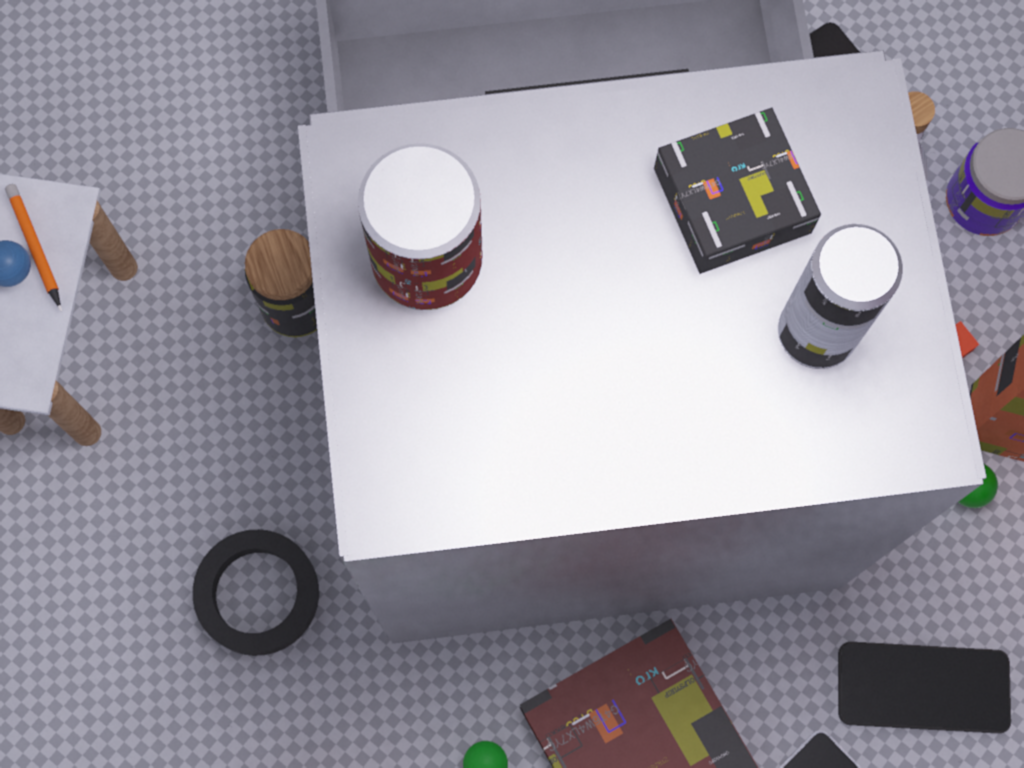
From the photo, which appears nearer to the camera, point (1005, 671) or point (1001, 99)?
point (1005, 671)

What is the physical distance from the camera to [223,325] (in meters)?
1.575

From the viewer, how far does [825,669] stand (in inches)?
58.78

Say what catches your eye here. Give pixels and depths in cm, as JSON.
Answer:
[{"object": "jar", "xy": [283, 282], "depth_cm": 145.7}]

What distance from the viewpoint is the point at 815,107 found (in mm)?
1132

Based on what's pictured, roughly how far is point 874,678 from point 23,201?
33.85 inches

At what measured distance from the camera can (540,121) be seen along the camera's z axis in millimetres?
1128

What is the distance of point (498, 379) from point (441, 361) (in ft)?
0.129

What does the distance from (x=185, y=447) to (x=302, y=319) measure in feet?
0.540

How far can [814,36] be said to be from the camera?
164.9 cm

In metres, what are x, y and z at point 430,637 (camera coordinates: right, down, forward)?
(-0.073, 0.227, 1.488)

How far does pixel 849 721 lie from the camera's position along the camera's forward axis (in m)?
1.473

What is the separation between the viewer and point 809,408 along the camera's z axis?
1.076 m

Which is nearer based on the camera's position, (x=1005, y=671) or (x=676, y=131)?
(x=676, y=131)

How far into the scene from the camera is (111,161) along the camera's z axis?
1.619 metres

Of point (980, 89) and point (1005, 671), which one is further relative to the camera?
point (980, 89)

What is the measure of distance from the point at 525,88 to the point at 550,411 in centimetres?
27.4

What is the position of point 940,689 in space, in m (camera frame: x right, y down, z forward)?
(0.382, 0.273, 1.481)
